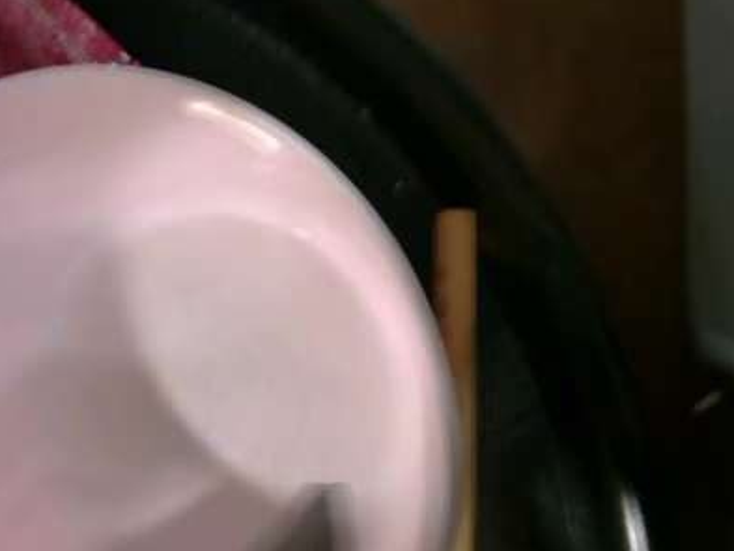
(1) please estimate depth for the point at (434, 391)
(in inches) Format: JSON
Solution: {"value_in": 5.4}
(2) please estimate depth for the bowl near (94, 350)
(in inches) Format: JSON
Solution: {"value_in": 6.1}
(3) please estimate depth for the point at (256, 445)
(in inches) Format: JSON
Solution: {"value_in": 5.8}
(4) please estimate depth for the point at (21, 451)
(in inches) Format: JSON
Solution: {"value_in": 6.0}
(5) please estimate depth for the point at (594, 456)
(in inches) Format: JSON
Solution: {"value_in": 4.9}
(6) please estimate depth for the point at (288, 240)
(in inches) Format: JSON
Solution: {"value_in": 5.7}
